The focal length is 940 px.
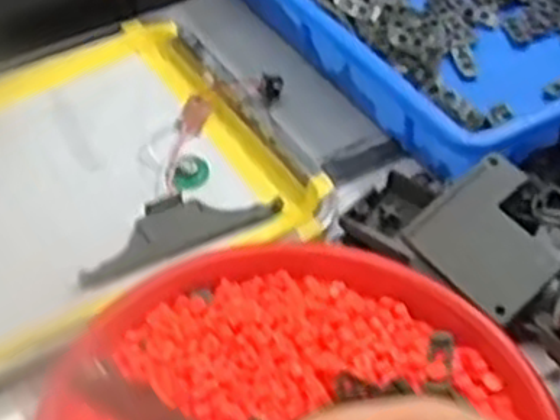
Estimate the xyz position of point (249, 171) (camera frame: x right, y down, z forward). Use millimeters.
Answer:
(-21, -27, 661)

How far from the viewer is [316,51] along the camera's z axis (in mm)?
720

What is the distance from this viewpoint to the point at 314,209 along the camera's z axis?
62.0cm

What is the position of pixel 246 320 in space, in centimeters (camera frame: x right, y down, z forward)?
(-2.0, 6.2, 54.8)

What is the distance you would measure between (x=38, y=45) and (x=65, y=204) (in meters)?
0.189

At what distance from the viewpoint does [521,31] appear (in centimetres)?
76.9

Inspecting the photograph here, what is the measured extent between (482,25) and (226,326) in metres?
0.367

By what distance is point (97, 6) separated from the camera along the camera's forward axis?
764 mm

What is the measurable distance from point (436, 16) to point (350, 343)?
345 millimetres

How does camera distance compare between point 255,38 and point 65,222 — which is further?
point 255,38

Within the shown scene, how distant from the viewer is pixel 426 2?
78.9 cm

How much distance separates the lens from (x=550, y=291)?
1.878ft

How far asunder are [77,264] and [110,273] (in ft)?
0.083

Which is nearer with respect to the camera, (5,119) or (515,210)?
(515,210)

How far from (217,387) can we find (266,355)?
3.4cm

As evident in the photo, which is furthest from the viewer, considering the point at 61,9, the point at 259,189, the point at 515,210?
the point at 61,9

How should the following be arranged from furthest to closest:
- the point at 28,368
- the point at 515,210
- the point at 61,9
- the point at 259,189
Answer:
the point at 61,9 → the point at 259,189 → the point at 515,210 → the point at 28,368

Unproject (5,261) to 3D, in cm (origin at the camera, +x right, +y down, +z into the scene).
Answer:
(-17.6, 3.4, 59.5)

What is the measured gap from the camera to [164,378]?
517 millimetres

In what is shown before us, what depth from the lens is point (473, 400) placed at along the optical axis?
52.6 centimetres

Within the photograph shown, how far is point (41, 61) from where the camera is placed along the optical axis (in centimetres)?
74.1

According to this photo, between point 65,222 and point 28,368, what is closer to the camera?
point 28,368

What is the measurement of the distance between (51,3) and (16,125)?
0.392ft
